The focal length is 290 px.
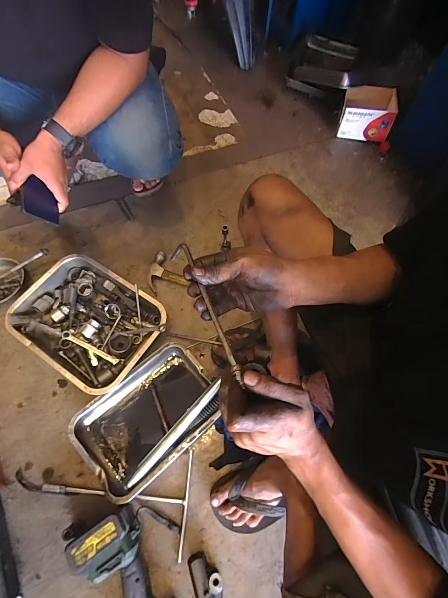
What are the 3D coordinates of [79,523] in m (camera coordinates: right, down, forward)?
(-0.302, 0.469, 0.606)

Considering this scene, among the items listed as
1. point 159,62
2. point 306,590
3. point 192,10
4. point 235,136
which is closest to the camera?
point 306,590

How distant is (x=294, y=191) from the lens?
0.490m

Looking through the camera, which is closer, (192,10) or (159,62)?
(159,62)

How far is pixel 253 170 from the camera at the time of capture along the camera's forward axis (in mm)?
1068

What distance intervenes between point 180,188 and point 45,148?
1.673 ft

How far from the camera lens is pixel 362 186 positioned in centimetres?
103.5

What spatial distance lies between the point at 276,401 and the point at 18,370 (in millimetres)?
760

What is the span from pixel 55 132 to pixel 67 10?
8.54 inches

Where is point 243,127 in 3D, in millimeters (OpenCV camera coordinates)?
(81, -726, 1227)

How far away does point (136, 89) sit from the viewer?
654mm

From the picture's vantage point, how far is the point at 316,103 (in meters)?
1.290

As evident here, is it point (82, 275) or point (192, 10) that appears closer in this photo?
point (82, 275)

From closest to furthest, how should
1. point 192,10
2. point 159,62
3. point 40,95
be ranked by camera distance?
point 40,95
point 159,62
point 192,10

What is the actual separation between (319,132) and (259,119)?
0.882ft

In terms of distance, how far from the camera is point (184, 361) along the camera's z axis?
2.463 feet

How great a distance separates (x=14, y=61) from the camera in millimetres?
661

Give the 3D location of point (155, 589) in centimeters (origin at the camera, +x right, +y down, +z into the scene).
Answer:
(-13.7, 57.5, 57.6)

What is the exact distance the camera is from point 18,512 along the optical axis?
2.036ft

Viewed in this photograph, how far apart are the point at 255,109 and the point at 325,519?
1446 millimetres

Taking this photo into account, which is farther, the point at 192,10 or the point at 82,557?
the point at 192,10

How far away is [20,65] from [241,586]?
122.5cm

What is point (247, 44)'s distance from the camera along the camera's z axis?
5.253 feet
